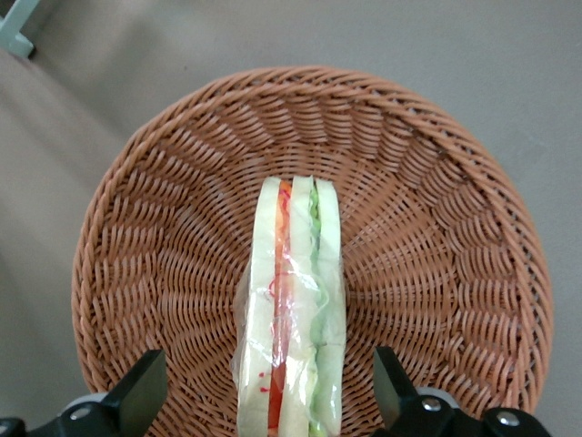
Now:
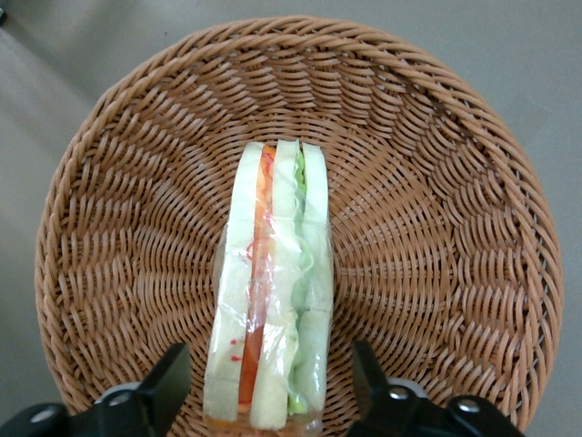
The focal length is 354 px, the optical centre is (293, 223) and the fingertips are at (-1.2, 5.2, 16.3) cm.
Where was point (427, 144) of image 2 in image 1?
[431, 180]
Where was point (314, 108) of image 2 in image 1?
[326, 143]
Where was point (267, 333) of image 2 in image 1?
[290, 365]
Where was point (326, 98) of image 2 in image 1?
[338, 136]
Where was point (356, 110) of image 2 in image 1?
[365, 147]
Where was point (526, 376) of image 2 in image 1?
[519, 396]
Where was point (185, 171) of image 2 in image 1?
[206, 200]
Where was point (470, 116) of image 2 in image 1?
[471, 163]
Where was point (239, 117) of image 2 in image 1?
[256, 150]
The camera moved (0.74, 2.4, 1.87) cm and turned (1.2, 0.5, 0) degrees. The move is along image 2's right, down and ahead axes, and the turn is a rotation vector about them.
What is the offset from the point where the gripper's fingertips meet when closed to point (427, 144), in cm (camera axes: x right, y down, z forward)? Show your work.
Same point in image 1: (431, 180)
Lens distortion: small
Without the rotation = (431, 180) rotated by (-1.2, -0.5, 0) degrees = (427, 188)
Disparity in y = 188 - 144 = 44 px
Pixels from centre = 188 - 223 = -35 px
Depth = (focal length * move down - pixels from centre * move ahead) / disparity = (354 * 2.4 - (-35) * 1.87) / 44 = (849.6 - (-65.45)) / 44 = 915.05 / 44 = 20.8 cm
Right of the camera = (x - centre x) * depth / focal length = (427 - 293) * 20.8 / 354 = 7.9 cm
Down from the camera = (y - centre y) * depth / focal length = (144 - 223) * 20.8 / 354 = -4.6 cm
From the fingertips = (right, down, depth) - fingertips = (7.9, -4.6, 20.8) - (-1.2, 5.2, 16.3) = (9.1, -9.8, 4.5) cm
If I closed now, would that point be between the fingertips? no
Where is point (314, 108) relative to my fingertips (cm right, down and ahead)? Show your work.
Same point in image 1: (326, 143)
Lens distortion: small
Without the rotation = (326, 143) rotated by (-1.2, -0.5, 0) degrees = (323, 151)
Disparity in y = 151 - 108 = 43 px
Pixels from centre = 151 - 223 = -72 px
Depth = (focal length * move down - pixels from centre * move ahead) / disparity = (354 * 2.4 - (-72) * 1.87) / 43 = (849.6 - (-134.64)) / 43 = 984.24 / 43 = 22.9 cm
Right of the camera = (x - centre x) * depth / focal length = (314 - 293) * 22.9 / 354 = 1.4 cm
Down from the camera = (y - centre y) * depth / focal length = (108 - 223) * 22.9 / 354 = -7.4 cm
From the fingertips = (right, down, depth) - fingertips = (1.4, -7.4, 22.9) - (-1.2, 5.2, 16.3) = (2.6, -12.6, 6.6) cm
If I closed now, would that point be between the fingertips? no
